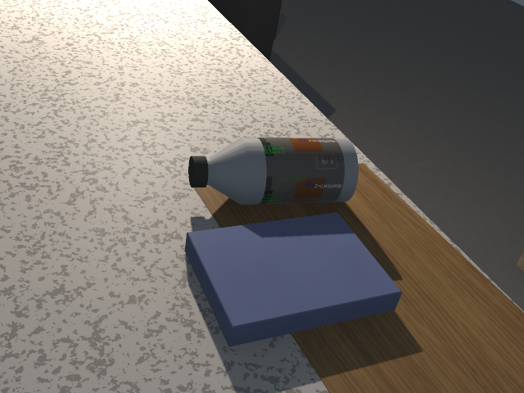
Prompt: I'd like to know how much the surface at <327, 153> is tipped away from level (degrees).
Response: 26

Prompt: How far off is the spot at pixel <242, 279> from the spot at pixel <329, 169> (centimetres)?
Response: 15.9

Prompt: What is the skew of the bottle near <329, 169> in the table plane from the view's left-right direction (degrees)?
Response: 15

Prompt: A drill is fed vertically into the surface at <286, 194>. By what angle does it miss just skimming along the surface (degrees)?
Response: 12

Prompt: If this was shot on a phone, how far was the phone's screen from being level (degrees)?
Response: 56

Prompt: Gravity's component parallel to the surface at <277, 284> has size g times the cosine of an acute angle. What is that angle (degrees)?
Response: 90

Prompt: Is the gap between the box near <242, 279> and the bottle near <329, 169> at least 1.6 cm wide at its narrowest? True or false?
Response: true

